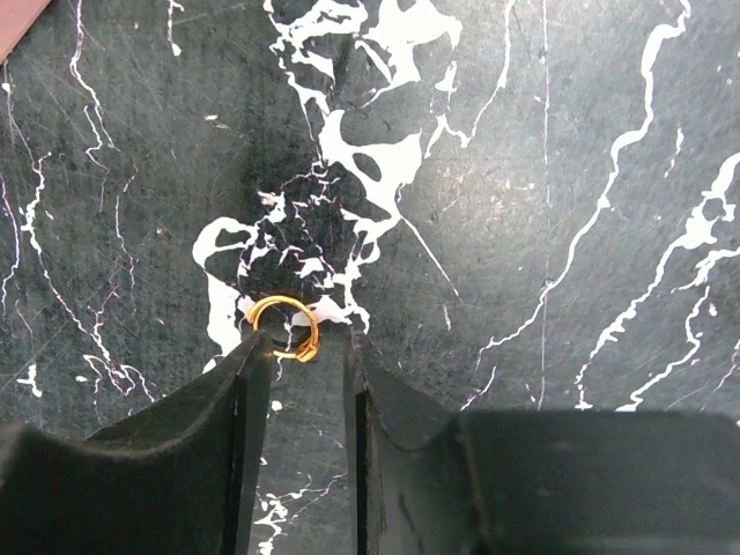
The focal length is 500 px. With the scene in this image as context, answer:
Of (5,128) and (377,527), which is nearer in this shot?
(377,527)

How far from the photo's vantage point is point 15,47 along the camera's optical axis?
119 mm

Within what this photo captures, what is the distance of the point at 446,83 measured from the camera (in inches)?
4.94

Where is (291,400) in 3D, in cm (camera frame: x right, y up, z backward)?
(-2.8, -4.5, -17.9)

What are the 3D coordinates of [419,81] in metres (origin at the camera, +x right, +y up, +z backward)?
(0.012, 0.048, -0.125)

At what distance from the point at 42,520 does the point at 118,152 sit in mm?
120

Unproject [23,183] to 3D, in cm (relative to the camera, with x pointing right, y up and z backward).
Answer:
(-10.0, 2.7, -13.7)

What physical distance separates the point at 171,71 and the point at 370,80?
5.0 centimetres

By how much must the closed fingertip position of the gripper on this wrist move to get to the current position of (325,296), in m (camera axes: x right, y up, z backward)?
(0.006, 0.013, -0.009)

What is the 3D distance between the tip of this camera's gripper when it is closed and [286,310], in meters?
0.016

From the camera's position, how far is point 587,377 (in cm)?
17.3

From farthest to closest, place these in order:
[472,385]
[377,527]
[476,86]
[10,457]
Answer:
1. [472,385]
2. [476,86]
3. [377,527]
4. [10,457]

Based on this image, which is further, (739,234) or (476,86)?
(739,234)

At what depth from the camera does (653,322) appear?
0.162 metres

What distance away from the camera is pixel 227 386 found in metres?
0.095

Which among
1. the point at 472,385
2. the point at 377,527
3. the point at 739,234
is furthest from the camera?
the point at 472,385

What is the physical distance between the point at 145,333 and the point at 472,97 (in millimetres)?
125

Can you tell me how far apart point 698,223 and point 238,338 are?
0.461 ft

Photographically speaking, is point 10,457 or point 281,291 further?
point 281,291

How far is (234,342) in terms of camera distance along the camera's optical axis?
0.545 feet

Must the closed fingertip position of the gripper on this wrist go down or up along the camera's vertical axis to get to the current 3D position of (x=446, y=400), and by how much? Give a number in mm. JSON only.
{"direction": "down", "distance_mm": 24}

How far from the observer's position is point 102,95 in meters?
0.125

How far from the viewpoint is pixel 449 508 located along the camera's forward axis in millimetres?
39

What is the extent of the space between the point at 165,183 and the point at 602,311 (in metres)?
0.136

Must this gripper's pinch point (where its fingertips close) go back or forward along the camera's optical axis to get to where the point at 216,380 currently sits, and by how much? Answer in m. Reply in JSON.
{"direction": "back", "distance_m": 0.049}

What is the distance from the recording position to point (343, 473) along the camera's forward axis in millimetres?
199

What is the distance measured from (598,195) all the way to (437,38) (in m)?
0.061
